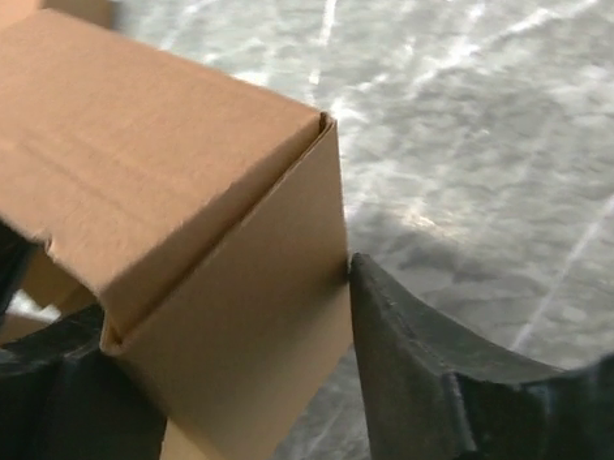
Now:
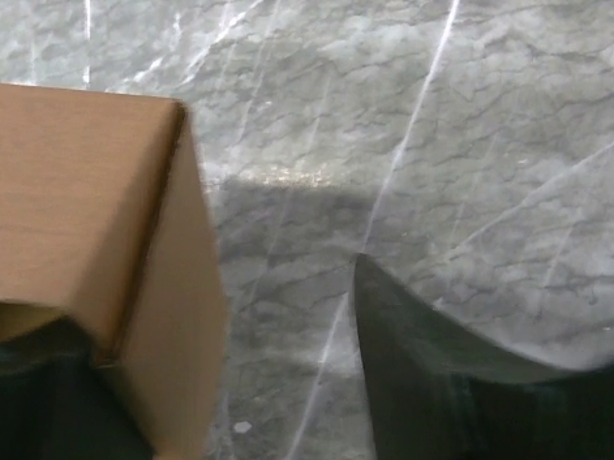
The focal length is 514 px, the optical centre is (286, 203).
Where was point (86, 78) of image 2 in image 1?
[314, 80]
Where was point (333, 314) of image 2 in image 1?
[511, 341]
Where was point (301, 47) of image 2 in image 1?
[529, 86]
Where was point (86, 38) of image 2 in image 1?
[321, 45]
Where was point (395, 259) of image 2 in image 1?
[588, 303]
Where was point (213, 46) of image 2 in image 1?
[439, 71]
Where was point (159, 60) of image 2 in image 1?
[385, 75]
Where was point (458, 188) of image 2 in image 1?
out of view
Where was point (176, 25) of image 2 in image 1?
[409, 47]
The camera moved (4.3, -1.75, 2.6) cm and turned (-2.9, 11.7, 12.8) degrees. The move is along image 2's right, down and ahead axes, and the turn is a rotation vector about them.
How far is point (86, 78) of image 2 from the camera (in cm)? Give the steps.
In image 1: (314, 80)
Lens distortion: small
Corrected for the turn = (314, 80) rotated by (2.9, -11.7, -12.8) degrees = (177, 59)
Parallax in x = 177 - 86 = 91 px
Pixels from centre = 177 - 286 = -109 px
Depth = (focal length · move right - pixels from centre · move ahead) / parallax = (514 · 4.3 - (-109) · 2.6) / 91 = (2210.2 - (-283.4)) / 91 = 2493.6 / 91 = 27.4 cm
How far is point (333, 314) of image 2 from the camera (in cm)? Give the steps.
In image 1: (511, 341)
Lens distortion: small
Corrected for the turn = (511, 341) rotated by (2.9, -11.7, -12.8) degrees = (414, 267)
Parallax in x = 414 - 333 = 81 px
Pixels from centre = 414 - 286 = 128 px
Depth = (focal length · move right - pixels from centre · move ahead) / parallax = (514 · 4.3 - 128 · 2.6) / 81 = (2210.2 - 332.8) / 81 = 1877.4 / 81 = 23.2 cm
